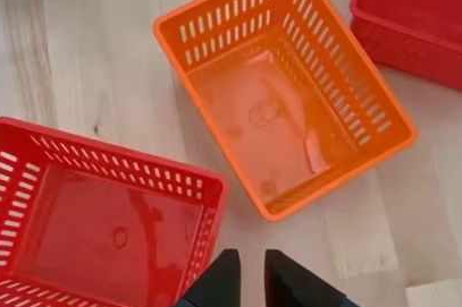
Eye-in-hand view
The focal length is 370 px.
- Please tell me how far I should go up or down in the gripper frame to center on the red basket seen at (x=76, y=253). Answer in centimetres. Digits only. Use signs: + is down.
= 7.3
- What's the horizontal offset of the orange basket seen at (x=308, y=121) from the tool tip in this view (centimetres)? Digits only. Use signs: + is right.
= 5.7
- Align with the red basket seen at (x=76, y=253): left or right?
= left
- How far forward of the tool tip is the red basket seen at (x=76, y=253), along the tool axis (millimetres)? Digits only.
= 138
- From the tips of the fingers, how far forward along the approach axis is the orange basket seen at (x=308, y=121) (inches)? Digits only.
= 7.6
